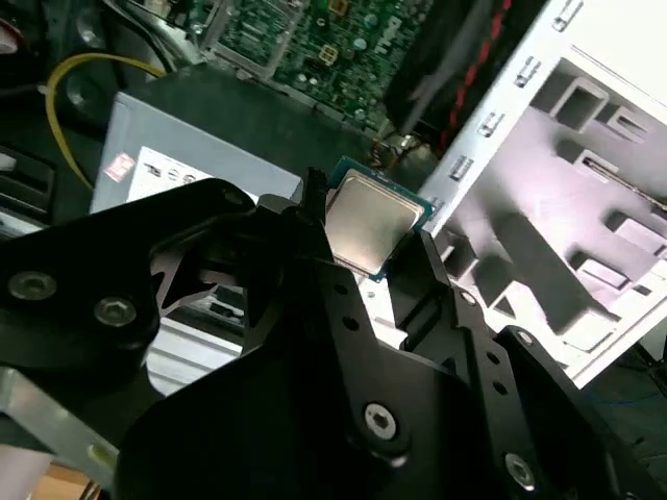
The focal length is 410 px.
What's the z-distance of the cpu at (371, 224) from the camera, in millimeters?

150 mm

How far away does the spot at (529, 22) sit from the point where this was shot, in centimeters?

15.6 cm

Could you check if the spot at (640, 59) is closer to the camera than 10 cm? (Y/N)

N

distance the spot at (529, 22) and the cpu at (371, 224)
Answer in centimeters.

9.9 cm

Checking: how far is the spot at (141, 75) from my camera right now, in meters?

0.319 m

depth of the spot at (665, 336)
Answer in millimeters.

1281 mm

